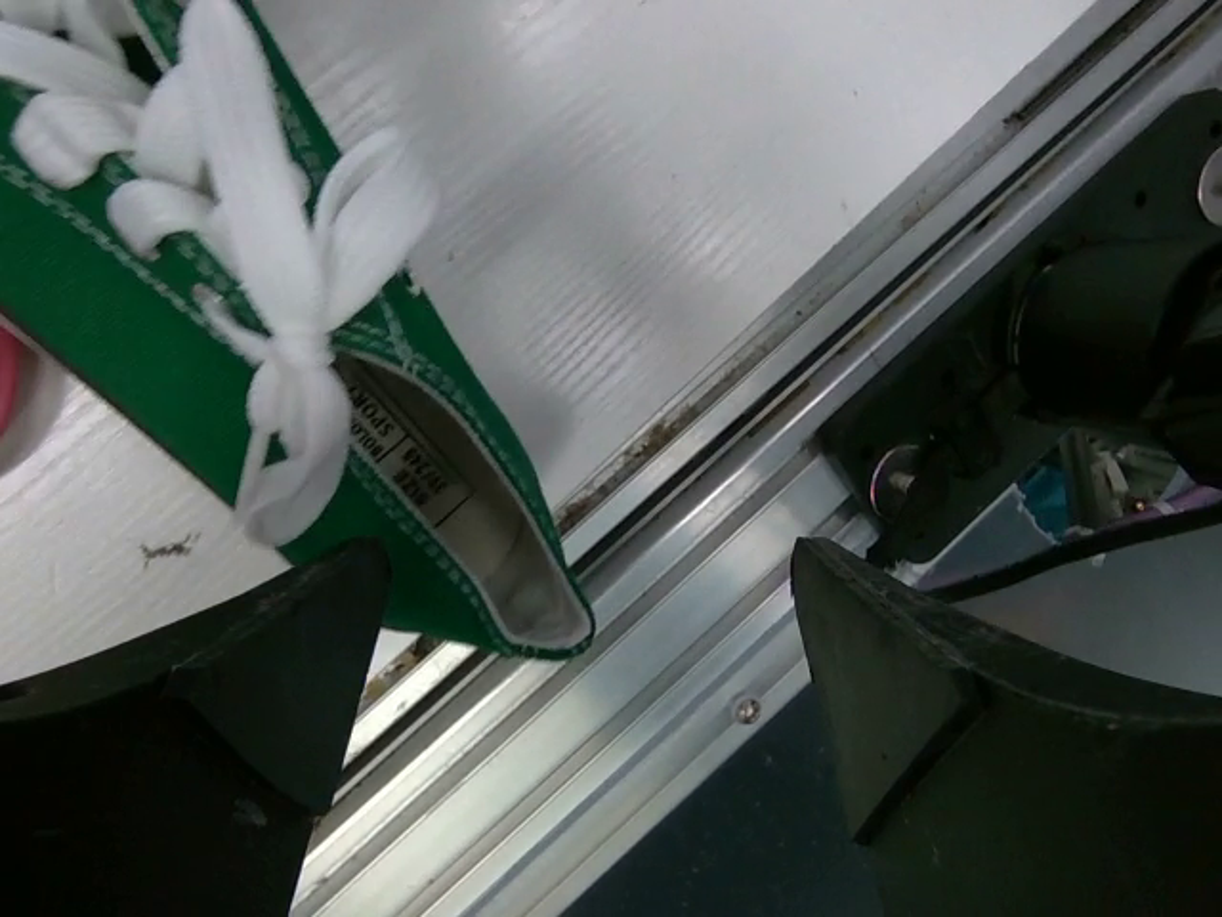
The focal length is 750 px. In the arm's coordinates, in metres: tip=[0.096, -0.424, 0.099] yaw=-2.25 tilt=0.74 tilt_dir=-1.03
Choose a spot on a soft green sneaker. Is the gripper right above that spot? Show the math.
Soft green sneaker: pixel (201, 256)
Where the gripper would land: (513, 466)
Error right in the image ≈ -0.065 m
Error up in the image ≈ 0.057 m
Image right, in the arm's axes = (cos(yaw), sin(yaw)) = (cos(-2.25), sin(-2.25)) = (-0.628, -0.778)
Image up, in the arm's axes = (-sin(yaw), cos(yaw)) = (0.778, -0.628)
Move = error right · image right + error up · image up = -0.065 · (-0.628, -0.778) + 0.057 · (0.778, -0.628) = (0.085, 0.015) m
Target = tip + move = (0.096, -0.424) + (0.085, 0.015) = (0.181, -0.409) m
Length of the move = √(0.085² + 0.015²) = 0.086 m
Lined up (within 0.02 m)? 0.086 ≥ 0.02, so no
